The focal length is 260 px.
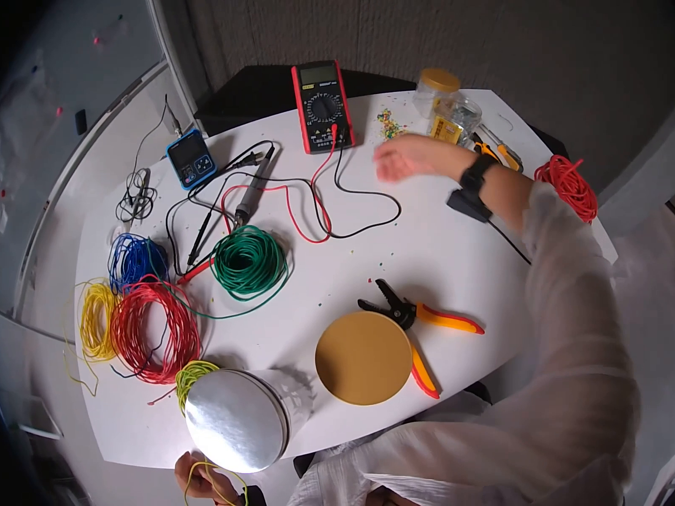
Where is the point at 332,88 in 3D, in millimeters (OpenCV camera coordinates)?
(-15, -291, 391)

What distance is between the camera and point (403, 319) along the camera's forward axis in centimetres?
31.4

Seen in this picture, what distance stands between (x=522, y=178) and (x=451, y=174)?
0.345 feet

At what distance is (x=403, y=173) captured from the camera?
1.315 feet

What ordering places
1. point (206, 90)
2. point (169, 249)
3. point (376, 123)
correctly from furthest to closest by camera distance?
1. point (206, 90)
2. point (376, 123)
3. point (169, 249)

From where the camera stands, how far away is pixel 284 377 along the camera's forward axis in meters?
0.290

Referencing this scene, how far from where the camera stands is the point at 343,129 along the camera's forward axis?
1.329 feet

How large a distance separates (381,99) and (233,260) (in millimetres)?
462

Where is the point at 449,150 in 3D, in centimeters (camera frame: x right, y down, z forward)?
(15.7, -14.7, 32.2)

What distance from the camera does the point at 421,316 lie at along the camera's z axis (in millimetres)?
311

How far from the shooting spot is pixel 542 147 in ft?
1.533

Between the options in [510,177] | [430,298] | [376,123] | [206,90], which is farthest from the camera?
[206,90]

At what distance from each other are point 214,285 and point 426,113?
0.522 m

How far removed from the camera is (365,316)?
0.723 ft

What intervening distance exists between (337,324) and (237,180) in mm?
323

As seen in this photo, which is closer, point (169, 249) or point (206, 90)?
point (169, 249)

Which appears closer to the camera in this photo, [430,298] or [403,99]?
[430,298]

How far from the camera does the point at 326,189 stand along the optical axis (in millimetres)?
407

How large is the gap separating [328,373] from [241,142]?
0.453 metres

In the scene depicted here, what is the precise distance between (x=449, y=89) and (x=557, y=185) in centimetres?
29.5

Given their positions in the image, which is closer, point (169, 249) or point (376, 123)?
point (169, 249)

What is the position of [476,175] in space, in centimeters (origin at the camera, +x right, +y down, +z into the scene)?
(17.4, -9.9, 28.3)

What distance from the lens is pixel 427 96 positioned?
1.480 feet
